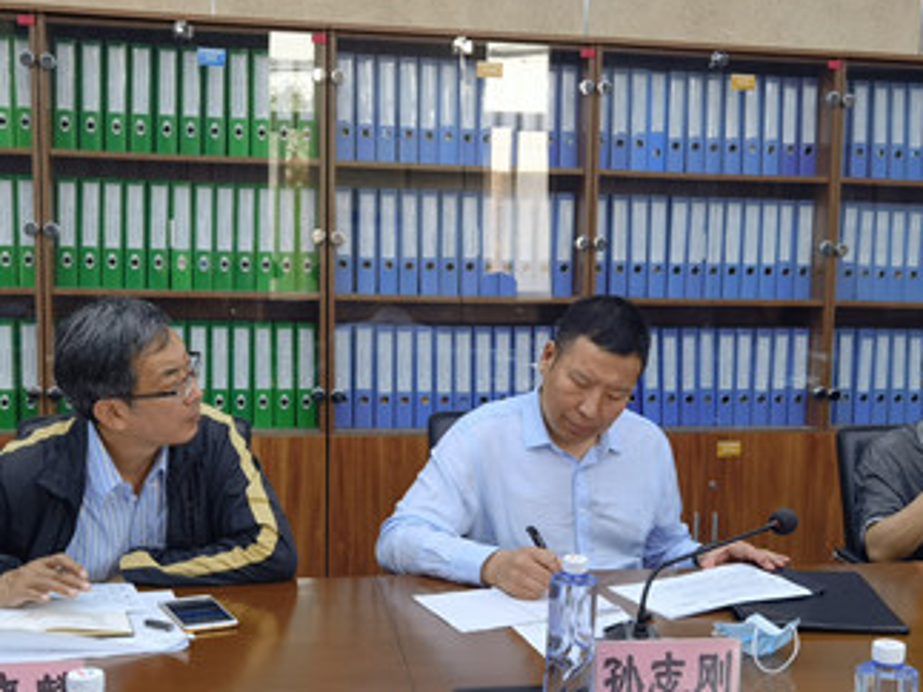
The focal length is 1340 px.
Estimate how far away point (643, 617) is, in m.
2.016
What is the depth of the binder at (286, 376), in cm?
421.0
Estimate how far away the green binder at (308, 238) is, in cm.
414.8
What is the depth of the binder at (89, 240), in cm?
402.0
